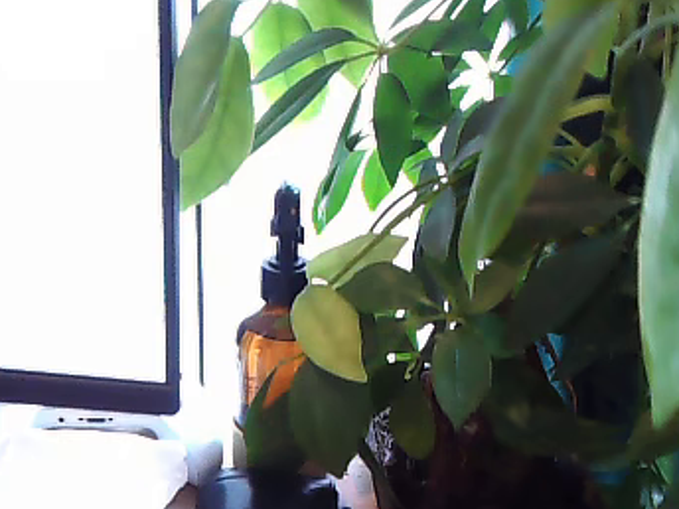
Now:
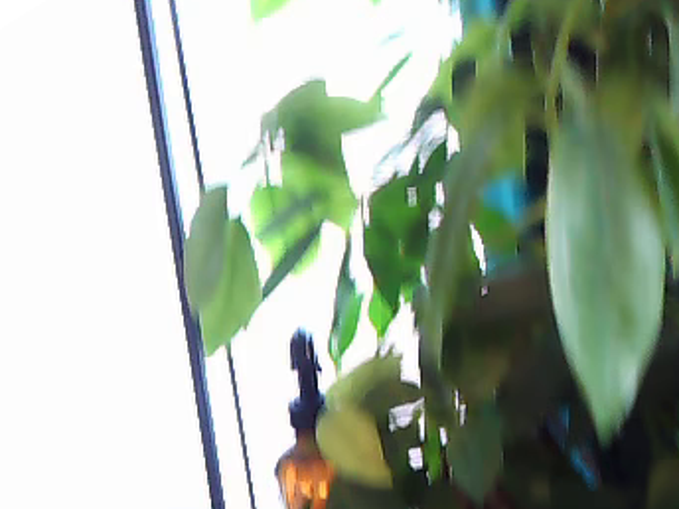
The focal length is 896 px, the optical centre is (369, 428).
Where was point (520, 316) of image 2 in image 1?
[543, 228]
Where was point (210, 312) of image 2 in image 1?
[192, 155]
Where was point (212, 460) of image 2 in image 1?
[172, 318]
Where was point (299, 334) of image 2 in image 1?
[285, 190]
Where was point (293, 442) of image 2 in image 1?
[260, 309]
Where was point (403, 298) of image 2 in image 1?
[405, 171]
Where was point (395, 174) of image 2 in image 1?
[424, 22]
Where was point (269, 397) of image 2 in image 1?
[241, 256]
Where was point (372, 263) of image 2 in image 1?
[378, 123]
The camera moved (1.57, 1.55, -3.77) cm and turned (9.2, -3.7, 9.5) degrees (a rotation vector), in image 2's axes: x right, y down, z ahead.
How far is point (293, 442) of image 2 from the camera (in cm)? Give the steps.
In image 1: (260, 309)
Lens distortion: small
With the camera's turn undone = (260, 309) rotated by (-9.2, 3.7, -9.5) degrees = (313, 468)
Parallax in y = 468 − 442 = 26 px
Pixels from centre = 468 − 428 = 40 px
Depth = (focal length × move down − pixels from centre × move ahead) ÷ parallax = (896 × 1.55 − 40 × (-3.77)) ÷ 26 = (1388.8 − (-150.8)) ÷ 26 = 1539.6 ÷ 26 = 59.2 cm
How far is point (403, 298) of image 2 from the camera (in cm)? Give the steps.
In image 1: (405, 171)
Lens distortion: small
With the camera's turn undone = (405, 171) rotated by (-9.2, 3.7, -9.5) degrees = (431, 313)
Parallax in x = 431 − 403 = 28 px
Pixels from centre = 431 − 369 = 62 px
Depth = (focal length × move right − pixels from centre × move ahead) ÷ parallax = (896 × 1.57 − 62 × (-3.77)) ÷ 28 = (1406.72 − (-233.74)) ÷ 28 = 1640.46 ÷ 28 = 58.6 cm
